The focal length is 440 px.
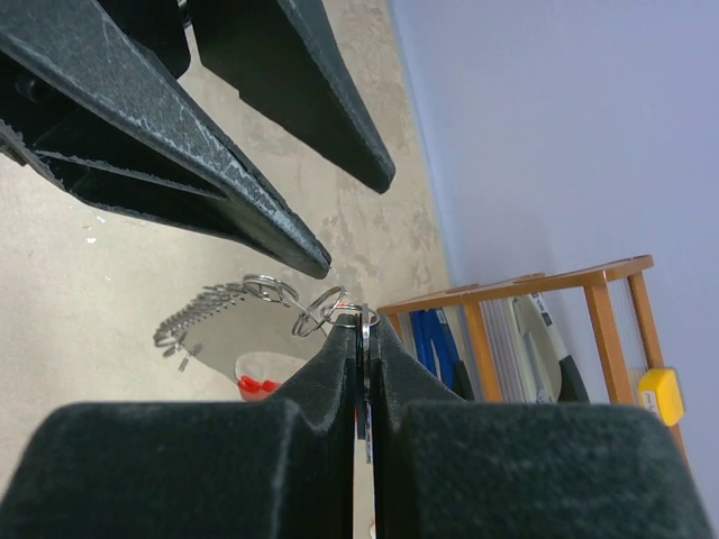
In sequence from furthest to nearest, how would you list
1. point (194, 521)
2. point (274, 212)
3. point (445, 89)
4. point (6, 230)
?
point (445, 89) > point (6, 230) > point (274, 212) > point (194, 521)

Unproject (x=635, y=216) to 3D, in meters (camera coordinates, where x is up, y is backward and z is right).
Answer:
(0.071, -0.520, 0.319)

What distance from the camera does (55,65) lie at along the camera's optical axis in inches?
3.07

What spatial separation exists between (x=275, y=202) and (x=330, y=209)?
1.526 feet

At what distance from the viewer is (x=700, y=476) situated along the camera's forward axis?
0.502 m

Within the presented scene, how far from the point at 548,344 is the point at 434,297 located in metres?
0.137

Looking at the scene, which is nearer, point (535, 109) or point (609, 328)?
point (609, 328)

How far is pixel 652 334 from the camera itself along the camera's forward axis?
1.378 ft

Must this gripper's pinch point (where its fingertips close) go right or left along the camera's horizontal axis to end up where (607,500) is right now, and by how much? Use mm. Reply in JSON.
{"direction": "right", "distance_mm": 18}

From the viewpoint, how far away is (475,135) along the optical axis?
2.178 feet

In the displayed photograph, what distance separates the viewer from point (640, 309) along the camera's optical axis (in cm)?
41.6

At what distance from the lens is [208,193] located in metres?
0.114

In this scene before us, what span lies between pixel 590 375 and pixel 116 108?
0.622 m

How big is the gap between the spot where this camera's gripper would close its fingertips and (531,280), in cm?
33.2

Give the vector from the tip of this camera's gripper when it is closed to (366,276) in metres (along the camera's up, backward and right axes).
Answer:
(0.014, -0.444, 0.001)

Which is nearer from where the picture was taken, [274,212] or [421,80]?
[274,212]

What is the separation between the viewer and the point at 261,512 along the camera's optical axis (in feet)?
0.096

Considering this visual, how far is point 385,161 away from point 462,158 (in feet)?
1.917

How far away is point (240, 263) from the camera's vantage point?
1.602 ft

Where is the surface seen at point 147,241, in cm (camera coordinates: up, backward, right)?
(3.3, -43.1, -21.6)

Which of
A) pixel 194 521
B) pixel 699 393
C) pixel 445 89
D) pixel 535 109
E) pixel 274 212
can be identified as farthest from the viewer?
pixel 445 89

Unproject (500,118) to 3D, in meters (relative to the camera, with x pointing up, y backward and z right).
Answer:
(0.226, -0.631, 0.192)

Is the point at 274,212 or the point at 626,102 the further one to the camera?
the point at 626,102

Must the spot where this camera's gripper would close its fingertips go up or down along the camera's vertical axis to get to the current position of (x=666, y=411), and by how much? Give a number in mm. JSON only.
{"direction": "down", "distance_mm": 101}

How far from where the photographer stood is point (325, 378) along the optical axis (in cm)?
8.9

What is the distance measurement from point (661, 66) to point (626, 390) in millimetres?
364

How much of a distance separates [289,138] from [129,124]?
0.488 meters
